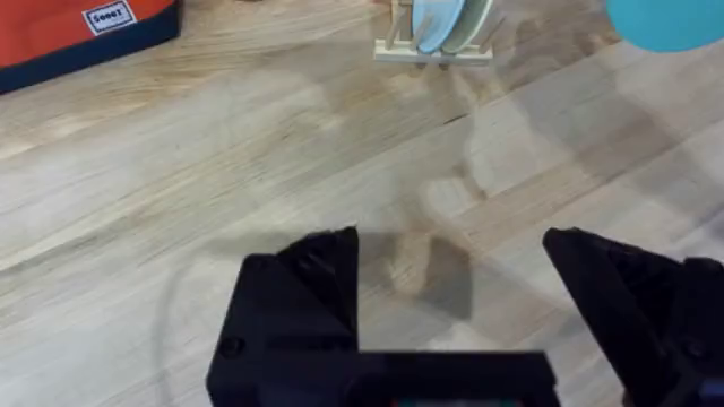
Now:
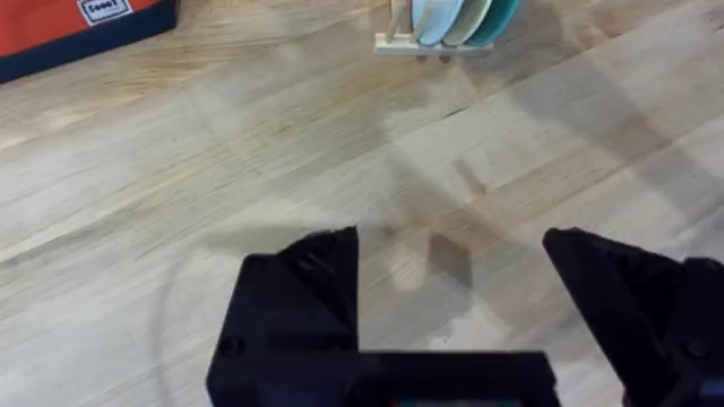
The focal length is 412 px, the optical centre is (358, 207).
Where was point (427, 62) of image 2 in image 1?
[426, 70]
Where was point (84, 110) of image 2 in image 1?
[88, 118]
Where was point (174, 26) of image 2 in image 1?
[177, 35]
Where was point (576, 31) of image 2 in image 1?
[576, 37]
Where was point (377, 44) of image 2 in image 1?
[377, 51]
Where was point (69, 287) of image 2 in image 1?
[73, 294]
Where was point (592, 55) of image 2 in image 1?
[592, 62]
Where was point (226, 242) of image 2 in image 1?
[229, 249]
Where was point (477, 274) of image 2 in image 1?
[479, 279]
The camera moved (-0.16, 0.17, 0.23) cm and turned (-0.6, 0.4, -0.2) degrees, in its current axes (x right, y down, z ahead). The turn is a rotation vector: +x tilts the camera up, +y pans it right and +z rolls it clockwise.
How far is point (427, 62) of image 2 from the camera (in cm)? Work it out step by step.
Match in image 1: (426, 70)
Lens distortion: small
Corrected for the turn = (426, 70) rotated by (0.6, -0.4, 0.2) degrees = (424, 66)
Parallax in y = 66 - 62 = 4 px, too small to triangulate
Depth ≈ 43.8 cm
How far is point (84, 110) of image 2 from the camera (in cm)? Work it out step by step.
Match in image 1: (88, 118)
Lens distortion: small
Corrected for the turn = (88, 118) rotated by (0.6, -0.4, 0.2) degrees = (84, 112)
Parallax in y = 112 - 110 = 2 px, too small to triangulate
Depth ≈ 37.8 cm
